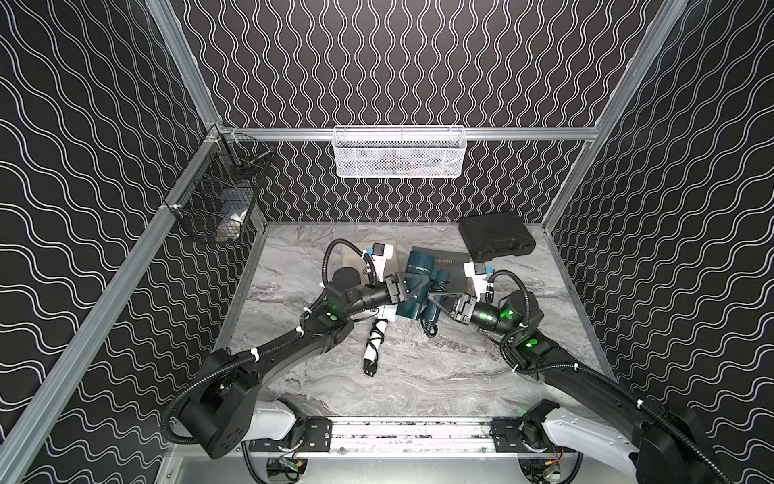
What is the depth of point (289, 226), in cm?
123.6
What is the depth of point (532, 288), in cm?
103.9
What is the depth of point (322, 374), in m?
0.863
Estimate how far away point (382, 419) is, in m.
0.793
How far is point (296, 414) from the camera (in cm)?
65.8
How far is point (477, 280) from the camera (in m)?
0.680
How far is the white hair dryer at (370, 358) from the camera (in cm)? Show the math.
Edges: (368, 376), (373, 341)
Physical span ≈ 9.5 cm
Apparent span = √((373 - 368)² + (376 - 341)²) = 35 px
Focal length ≈ 300 px
Distance = focal length · physical span / apparent span = 300 · 9.5 / 35 = 81.4 cm
